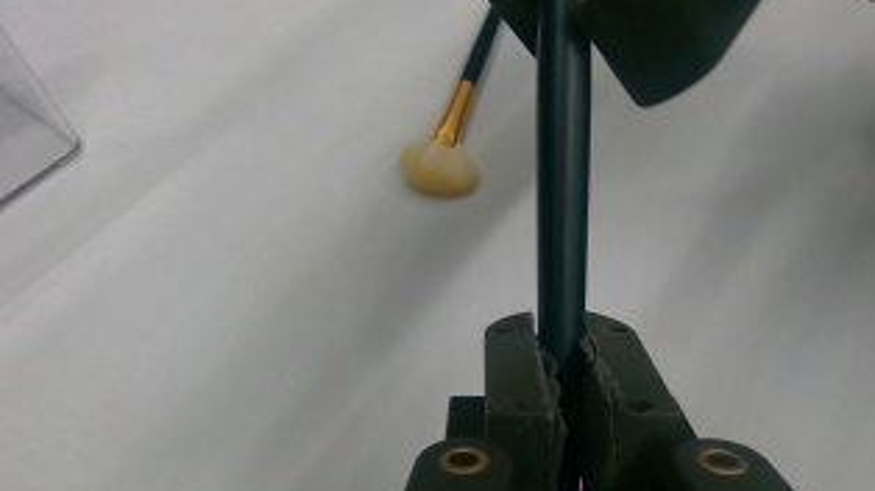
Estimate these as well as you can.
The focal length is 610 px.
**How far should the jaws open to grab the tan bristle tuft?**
I'd estimate 18 millimeters.

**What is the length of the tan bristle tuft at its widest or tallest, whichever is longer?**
27 millimeters or so.

